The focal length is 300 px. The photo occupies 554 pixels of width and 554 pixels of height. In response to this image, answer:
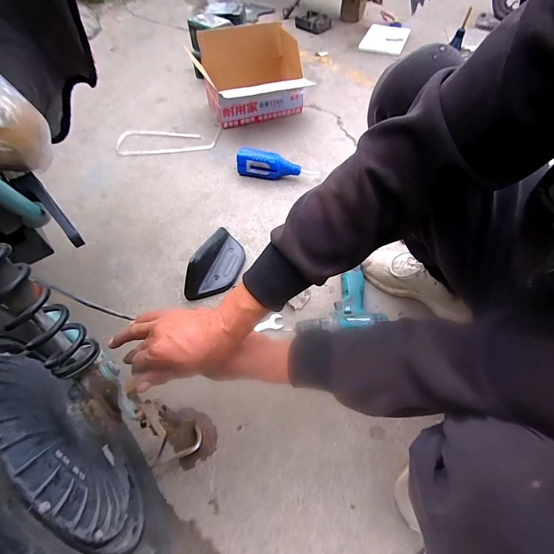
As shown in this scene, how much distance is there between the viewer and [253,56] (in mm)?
1088

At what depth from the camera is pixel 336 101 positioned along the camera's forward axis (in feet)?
3.768

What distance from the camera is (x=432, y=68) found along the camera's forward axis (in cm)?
35.5

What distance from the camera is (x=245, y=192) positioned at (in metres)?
0.876

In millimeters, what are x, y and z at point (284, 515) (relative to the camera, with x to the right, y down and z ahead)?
(11, 374, 469)

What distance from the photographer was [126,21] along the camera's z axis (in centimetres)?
168.9

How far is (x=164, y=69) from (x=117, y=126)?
1.470 ft

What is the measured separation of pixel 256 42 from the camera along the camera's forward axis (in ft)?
3.435

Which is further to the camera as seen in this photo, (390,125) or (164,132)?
(164,132)

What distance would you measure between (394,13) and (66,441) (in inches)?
86.84

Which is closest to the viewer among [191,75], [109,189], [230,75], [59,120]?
[59,120]

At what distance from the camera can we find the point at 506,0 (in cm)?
158.7

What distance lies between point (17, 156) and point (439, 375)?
1.773 feet

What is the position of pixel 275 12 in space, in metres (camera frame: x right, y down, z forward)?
(-0.010, -1.487, 1.683)

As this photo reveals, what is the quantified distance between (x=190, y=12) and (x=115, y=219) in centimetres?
170.8

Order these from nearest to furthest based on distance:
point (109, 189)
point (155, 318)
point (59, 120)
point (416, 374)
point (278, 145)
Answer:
1. point (416, 374)
2. point (155, 318)
3. point (59, 120)
4. point (109, 189)
5. point (278, 145)

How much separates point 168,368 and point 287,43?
3.982ft

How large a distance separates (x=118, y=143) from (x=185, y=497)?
102.6 cm

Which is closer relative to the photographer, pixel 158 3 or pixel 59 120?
pixel 59 120

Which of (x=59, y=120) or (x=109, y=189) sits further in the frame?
(x=109, y=189)

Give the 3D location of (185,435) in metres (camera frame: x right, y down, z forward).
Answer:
(-0.159, 0.277, 0.523)

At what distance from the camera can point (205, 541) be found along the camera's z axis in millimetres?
452

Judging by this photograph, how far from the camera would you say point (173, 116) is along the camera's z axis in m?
1.075
